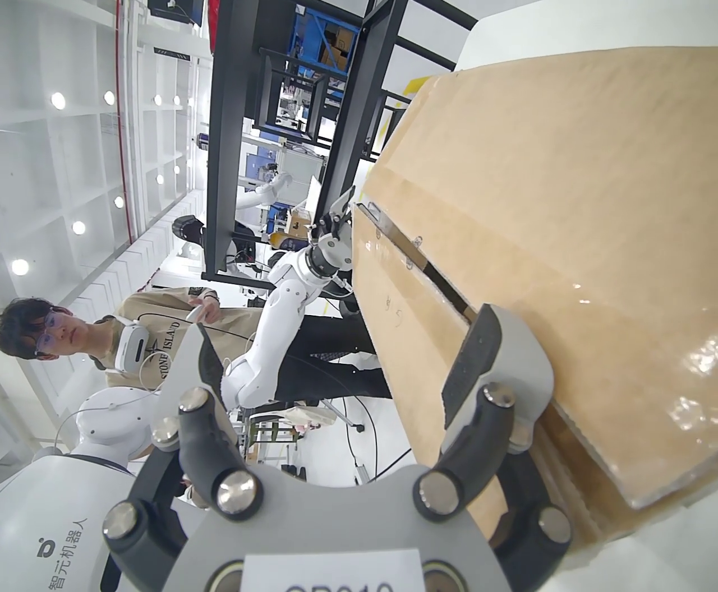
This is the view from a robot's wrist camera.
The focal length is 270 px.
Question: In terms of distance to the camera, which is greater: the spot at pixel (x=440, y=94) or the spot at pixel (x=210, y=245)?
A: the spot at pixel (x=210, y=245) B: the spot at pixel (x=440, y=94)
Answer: A

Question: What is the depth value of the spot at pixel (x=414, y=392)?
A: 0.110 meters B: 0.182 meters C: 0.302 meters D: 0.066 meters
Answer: B

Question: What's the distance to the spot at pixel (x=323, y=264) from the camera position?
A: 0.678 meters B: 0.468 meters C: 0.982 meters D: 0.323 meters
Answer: B

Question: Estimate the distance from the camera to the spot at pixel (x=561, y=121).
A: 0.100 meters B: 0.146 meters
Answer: A

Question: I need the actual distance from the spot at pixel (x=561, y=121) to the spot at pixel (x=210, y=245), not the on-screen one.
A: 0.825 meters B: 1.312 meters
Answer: A

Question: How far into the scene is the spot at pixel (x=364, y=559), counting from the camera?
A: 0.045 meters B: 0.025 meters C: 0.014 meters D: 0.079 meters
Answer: A

